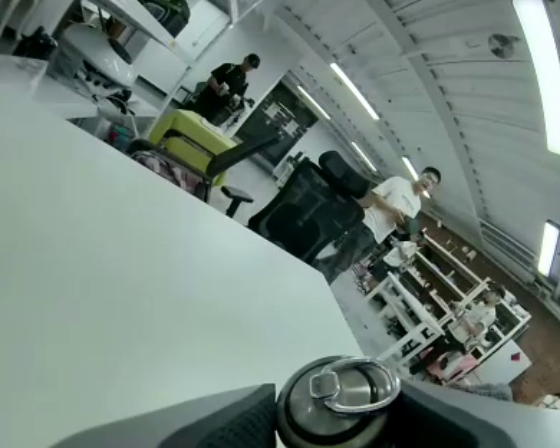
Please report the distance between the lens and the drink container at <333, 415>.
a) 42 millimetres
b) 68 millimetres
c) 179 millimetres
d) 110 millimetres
b) 68 millimetres
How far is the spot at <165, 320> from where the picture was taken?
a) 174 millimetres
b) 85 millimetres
a) 174 millimetres
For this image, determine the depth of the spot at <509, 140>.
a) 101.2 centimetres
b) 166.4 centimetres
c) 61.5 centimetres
b) 166.4 centimetres
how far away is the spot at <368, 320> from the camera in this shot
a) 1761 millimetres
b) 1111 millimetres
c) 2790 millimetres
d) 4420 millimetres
c) 2790 millimetres
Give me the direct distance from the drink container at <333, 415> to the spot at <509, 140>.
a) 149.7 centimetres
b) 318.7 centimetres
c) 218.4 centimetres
b) 318.7 centimetres
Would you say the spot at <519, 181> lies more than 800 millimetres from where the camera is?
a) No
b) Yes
b) Yes
